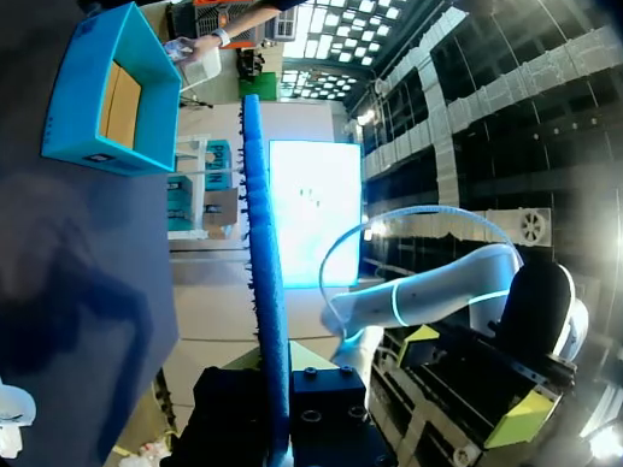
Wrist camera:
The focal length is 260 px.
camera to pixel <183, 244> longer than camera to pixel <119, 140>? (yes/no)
Yes.
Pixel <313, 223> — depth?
Around 180 cm.
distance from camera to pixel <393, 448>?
Around 486 cm.
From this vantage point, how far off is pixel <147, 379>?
Around 57 cm.
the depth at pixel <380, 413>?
Around 558 cm.
